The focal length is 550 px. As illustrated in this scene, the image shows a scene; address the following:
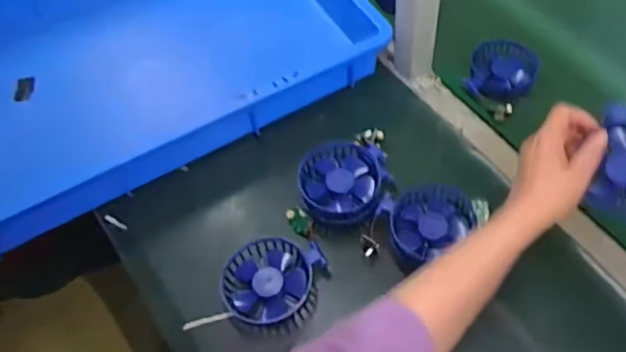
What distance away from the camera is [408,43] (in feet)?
2.23

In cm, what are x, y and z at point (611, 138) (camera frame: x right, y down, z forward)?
(28.7, -3.6, 49.7)

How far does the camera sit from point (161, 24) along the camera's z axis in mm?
879

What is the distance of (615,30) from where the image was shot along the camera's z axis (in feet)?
2.59

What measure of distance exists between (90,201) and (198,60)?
343 millimetres

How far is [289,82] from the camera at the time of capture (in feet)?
2.16

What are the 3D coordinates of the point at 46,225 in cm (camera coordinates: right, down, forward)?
(-28.7, 5.2, 66.0)

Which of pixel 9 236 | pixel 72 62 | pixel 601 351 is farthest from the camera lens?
pixel 72 62

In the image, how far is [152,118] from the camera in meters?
0.91

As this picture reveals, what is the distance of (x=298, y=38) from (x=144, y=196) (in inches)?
15.70

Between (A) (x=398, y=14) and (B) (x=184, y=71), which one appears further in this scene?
(B) (x=184, y=71)

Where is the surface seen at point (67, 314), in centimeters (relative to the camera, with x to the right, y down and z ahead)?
(-40.7, 23.2, 102.4)

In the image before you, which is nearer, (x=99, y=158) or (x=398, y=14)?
(x=398, y=14)

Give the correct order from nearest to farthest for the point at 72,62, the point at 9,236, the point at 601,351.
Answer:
the point at 601,351 → the point at 9,236 → the point at 72,62

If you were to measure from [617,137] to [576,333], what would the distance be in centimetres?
20.4

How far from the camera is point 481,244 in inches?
18.68

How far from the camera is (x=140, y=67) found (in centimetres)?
88.3

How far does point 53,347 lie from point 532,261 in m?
0.80

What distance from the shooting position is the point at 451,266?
471 mm

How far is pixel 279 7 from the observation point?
3.033ft

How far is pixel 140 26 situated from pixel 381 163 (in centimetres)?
46.5

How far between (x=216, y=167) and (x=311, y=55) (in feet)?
1.09

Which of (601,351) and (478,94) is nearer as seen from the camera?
(601,351)
